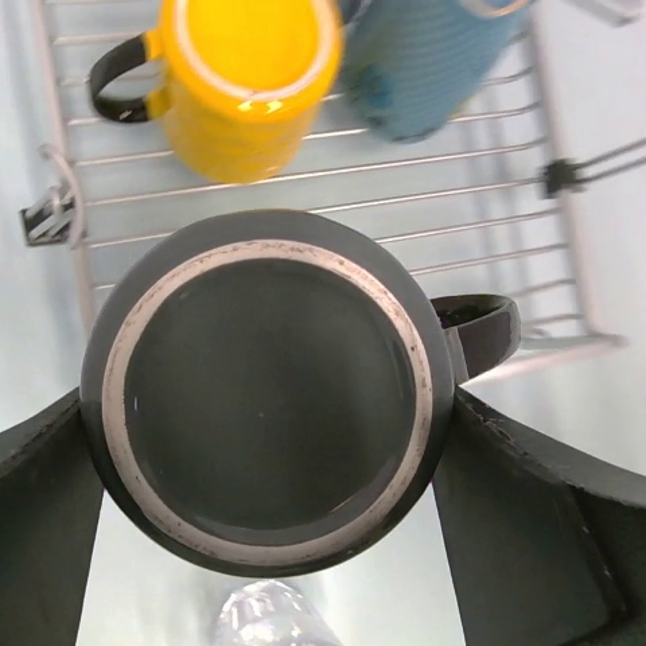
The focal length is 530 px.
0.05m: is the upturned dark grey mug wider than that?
Yes

